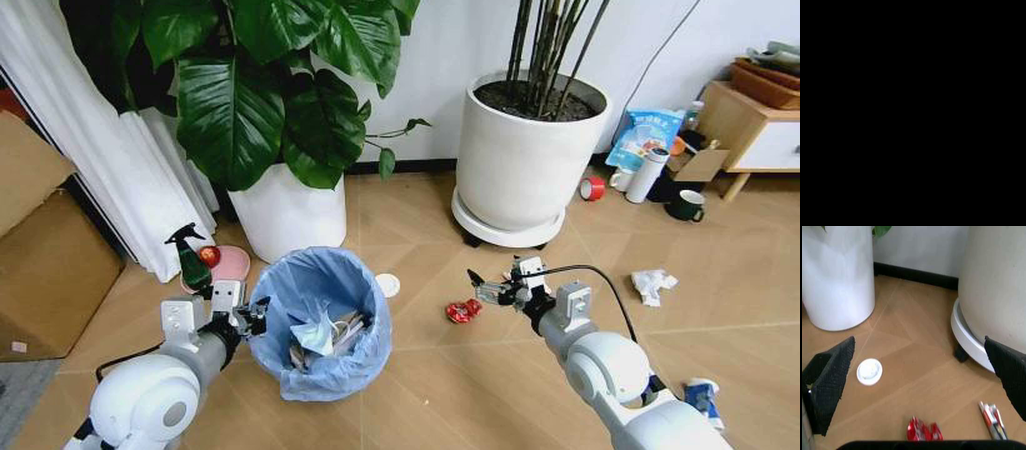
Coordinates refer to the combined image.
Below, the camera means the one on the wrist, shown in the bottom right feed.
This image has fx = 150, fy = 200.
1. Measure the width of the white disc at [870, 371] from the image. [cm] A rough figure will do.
Roughly 9cm
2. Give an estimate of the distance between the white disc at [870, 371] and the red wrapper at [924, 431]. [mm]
Roughly 255mm
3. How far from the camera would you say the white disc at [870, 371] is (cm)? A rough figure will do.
Roughly 56cm
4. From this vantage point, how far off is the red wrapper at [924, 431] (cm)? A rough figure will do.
Roughly 40cm
